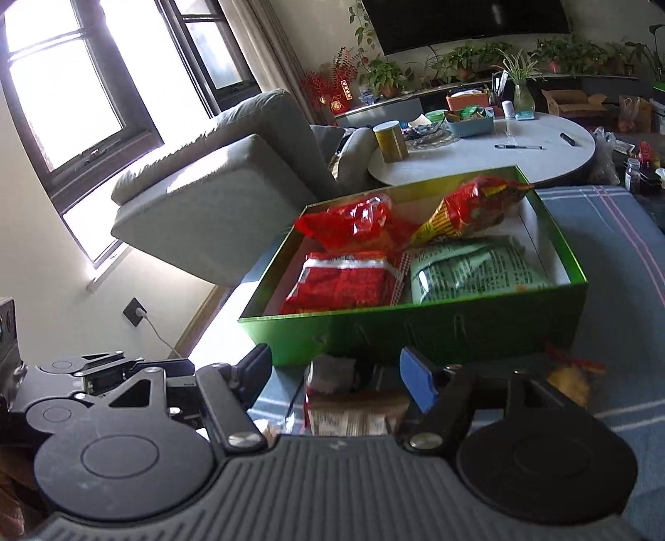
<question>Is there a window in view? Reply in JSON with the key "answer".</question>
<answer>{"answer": "yes"}</answer>
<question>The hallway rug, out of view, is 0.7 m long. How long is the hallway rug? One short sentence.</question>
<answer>The hallway rug is 0.7 m long.</answer>
<question>Camera-wise, the point at column 131, row 63 or the point at column 409, row 517, which is closer? Answer in a sentence.</question>
<answer>I'd say the point at column 409, row 517.</answer>
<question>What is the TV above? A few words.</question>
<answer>A row of potted plants</answer>
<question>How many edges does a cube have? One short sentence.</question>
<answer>A cube has 12 edges.</answer>
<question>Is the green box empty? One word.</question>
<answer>No</answer>
